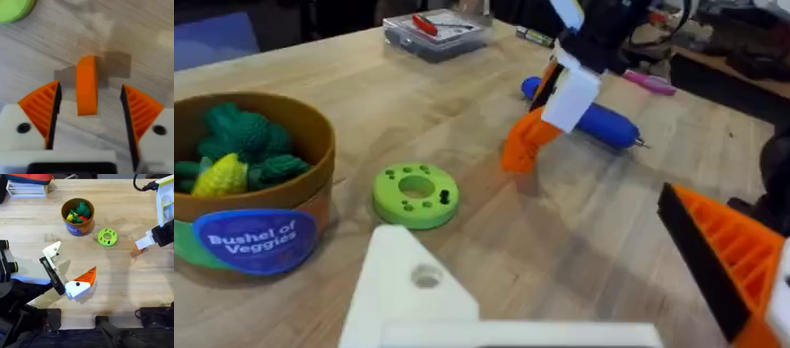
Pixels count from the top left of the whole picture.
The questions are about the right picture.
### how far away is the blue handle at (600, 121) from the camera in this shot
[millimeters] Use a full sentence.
The range from the camera to the blue handle at (600, 121) is 590 millimeters.

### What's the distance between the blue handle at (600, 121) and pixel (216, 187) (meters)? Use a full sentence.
The actual distance between the blue handle at (600, 121) and pixel (216, 187) is close to 0.492 meters.

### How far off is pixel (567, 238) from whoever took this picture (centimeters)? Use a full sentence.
Pixel (567, 238) lies at roughly 41.9 centimeters from the camera.

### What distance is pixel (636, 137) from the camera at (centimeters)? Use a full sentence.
The estimated depth of pixel (636, 137) from the camera is 58.3 centimeters.

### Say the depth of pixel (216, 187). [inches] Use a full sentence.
In camera coordinates, pixel (216, 187) has a depth of 9.8 inches.

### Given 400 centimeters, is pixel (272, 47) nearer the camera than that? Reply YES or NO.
YES

